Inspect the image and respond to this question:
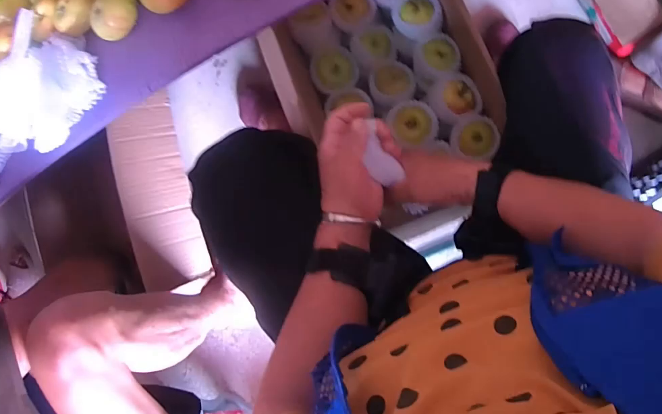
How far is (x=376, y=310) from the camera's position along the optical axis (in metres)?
0.401

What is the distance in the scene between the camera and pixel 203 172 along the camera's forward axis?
17.28 inches

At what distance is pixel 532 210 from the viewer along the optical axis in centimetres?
35.0

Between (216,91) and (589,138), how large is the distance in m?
0.765

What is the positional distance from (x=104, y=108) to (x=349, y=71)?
437 millimetres

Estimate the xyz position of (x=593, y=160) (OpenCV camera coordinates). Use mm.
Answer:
(249, -37, 336)

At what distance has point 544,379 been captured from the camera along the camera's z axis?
0.612ft

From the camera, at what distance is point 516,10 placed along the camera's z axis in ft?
2.435

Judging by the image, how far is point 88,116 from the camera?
0.451 metres

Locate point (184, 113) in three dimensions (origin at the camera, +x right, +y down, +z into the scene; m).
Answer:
(-0.337, -0.203, 0.886)

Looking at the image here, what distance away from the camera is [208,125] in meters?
0.895

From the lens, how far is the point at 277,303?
459mm

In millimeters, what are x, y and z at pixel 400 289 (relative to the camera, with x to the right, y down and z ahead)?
(66, 81, 395)

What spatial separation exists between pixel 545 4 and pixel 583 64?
21.09 inches

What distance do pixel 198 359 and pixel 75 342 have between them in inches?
23.89

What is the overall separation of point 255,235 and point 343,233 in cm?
11.0

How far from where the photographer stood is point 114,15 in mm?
391
